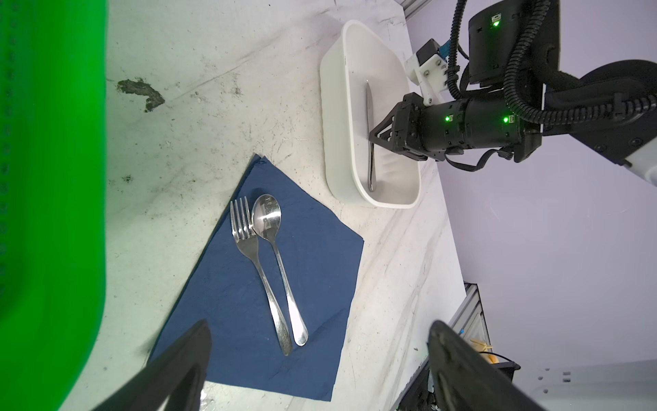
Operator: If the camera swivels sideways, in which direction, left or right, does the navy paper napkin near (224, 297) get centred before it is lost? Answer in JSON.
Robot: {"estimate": "left"}
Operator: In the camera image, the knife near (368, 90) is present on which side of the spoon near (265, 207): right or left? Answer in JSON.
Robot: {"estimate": "right"}
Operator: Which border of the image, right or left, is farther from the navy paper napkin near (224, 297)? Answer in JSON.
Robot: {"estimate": "right"}
